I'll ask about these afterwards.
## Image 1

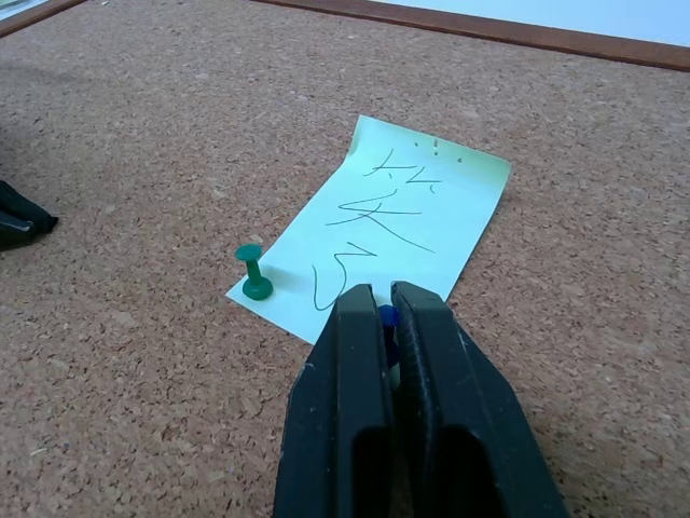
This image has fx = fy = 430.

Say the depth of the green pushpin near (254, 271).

about 10.7 cm

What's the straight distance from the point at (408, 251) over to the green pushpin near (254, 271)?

about 4.2 cm

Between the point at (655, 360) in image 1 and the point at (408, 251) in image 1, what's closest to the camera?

the point at (655, 360) in image 1

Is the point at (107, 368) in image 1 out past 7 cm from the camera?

yep

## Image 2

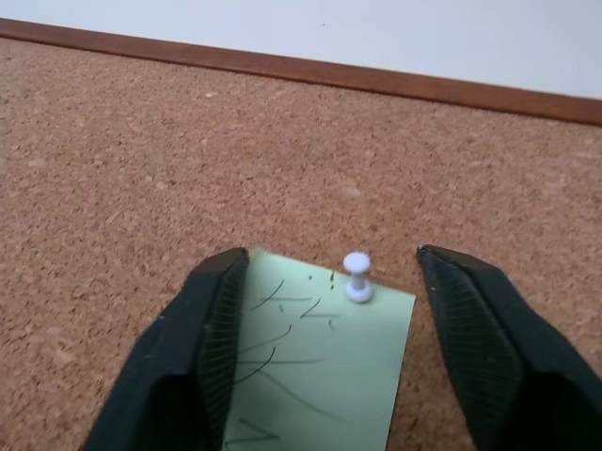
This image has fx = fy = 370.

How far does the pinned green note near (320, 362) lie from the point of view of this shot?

about 8.9 cm

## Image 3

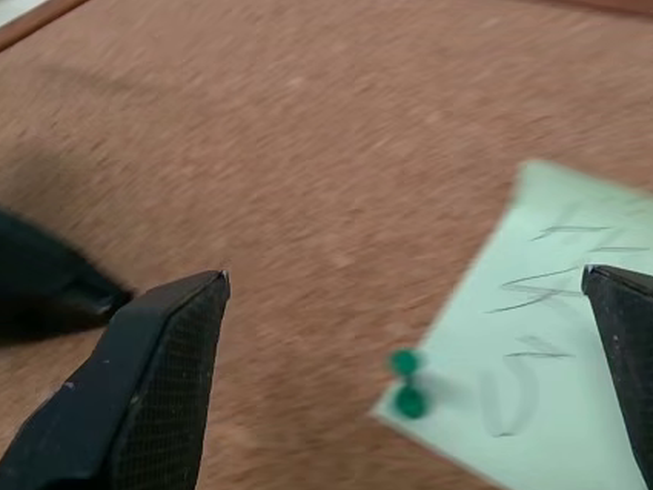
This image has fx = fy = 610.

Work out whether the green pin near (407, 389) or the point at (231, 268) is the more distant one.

the point at (231, 268)

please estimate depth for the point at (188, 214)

about 17.2 cm

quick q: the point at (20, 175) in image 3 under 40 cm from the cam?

yep

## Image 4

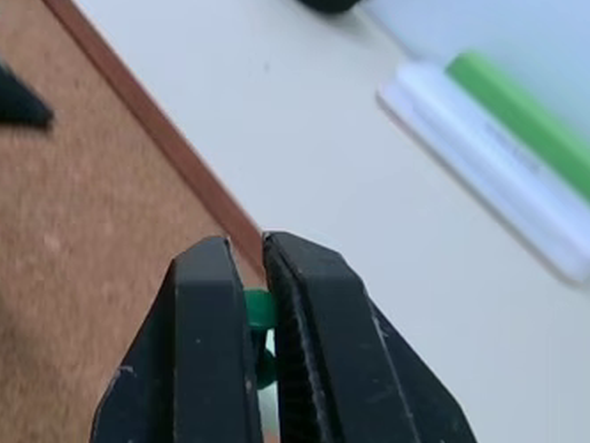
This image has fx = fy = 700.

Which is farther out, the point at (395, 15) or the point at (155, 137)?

the point at (395, 15)

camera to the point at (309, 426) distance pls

about 6.7 cm

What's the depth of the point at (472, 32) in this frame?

about 61.4 cm

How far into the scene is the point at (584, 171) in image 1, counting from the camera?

about 13.2 cm

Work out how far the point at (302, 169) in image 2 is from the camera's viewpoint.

about 13.3 cm

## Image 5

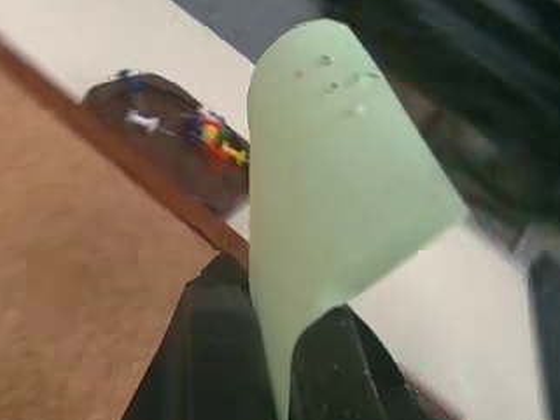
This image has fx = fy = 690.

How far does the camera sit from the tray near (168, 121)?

about 34.0 cm

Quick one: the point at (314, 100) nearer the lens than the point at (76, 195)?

yep

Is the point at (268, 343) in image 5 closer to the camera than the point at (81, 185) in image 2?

yep

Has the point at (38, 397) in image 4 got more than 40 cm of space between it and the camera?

nope

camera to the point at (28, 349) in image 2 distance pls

about 9.4 cm

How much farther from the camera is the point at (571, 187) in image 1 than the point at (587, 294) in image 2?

2.9 cm

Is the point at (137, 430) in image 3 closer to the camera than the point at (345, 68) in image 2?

yep

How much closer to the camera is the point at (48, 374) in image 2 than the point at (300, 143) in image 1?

6.3 cm

